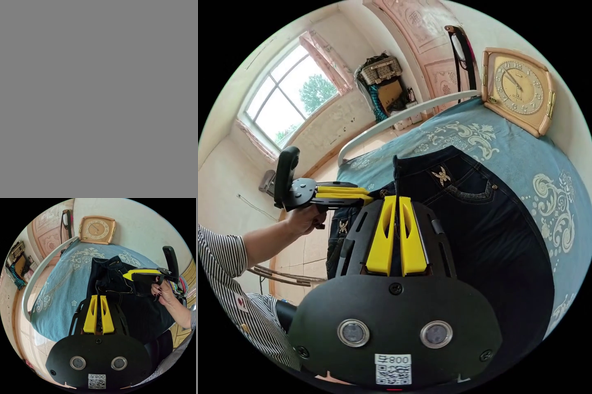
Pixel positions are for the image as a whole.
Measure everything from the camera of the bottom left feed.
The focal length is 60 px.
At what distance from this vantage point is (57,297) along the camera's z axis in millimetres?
216

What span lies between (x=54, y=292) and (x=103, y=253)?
443 millimetres

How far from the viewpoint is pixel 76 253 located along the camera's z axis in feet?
1.143

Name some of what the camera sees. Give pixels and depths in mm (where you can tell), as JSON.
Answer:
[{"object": "large square clock", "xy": [96, 229]}, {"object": "black jeans", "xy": [122, 308]}, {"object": "white curved bed rail", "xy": [35, 275]}, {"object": "blue patterned cover", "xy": [65, 283], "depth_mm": 246}]

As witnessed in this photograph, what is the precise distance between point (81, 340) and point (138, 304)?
27.7cm

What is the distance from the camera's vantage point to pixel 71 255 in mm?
330

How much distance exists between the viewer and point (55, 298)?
21.3 cm

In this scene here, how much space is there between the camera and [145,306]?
0.234m

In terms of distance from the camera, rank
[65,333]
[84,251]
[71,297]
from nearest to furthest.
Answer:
[65,333]
[71,297]
[84,251]

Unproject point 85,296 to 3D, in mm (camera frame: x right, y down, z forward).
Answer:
(-56, -5, 237)

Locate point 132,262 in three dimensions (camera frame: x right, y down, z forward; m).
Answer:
(0.286, -0.305, 0.396)

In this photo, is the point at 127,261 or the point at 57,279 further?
the point at 127,261

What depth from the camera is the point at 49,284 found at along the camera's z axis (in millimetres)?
233

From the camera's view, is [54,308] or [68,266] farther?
[68,266]

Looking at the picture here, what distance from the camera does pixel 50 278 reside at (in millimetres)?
245

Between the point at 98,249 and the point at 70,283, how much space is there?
1.307ft

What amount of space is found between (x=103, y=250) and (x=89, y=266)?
26.5 centimetres

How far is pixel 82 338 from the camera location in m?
0.048
